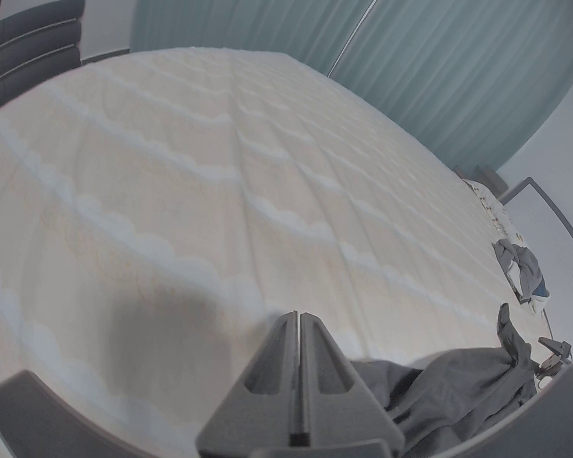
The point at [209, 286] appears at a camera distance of ten centimetres.
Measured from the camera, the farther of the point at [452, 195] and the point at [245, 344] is the point at [452, 195].
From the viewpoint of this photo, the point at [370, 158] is thirty-three centimetres away.
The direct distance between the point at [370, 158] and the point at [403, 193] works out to nine centimetres.
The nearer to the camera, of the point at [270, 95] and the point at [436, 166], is the point at [270, 95].
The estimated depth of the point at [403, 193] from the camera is thirty centimetres.
